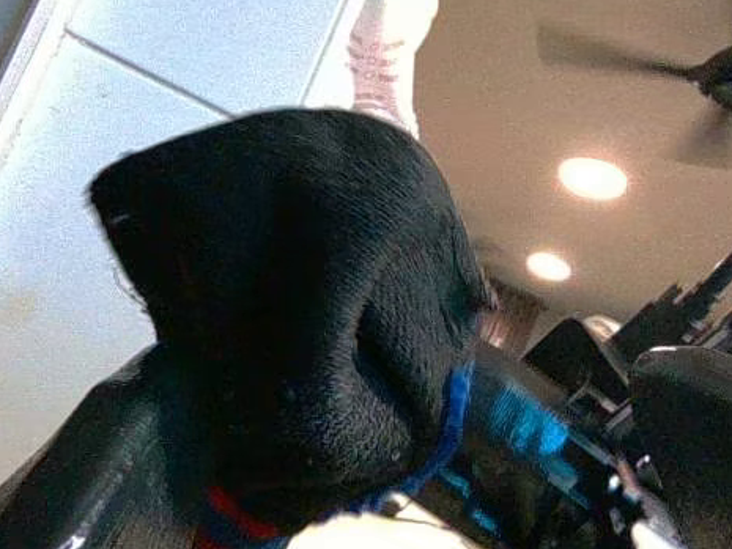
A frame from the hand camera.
What's the range from the camera to pixel x=173, y=508 in cm?
Its depth is about 7.4 centimetres.
If I'm looking through this camera, how far away is pixel x=285, y=252 in cm?
It's roughly 8.0 centimetres from the lens.
How far off is pixel x=240, y=389 from pixel x=173, y=508 in cm?
Around 1.7 centimetres.
